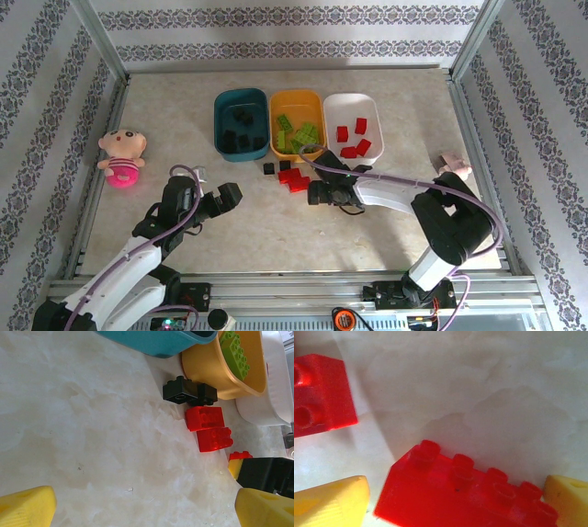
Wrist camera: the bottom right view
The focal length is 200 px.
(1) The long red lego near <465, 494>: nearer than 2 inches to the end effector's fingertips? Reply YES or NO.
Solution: YES
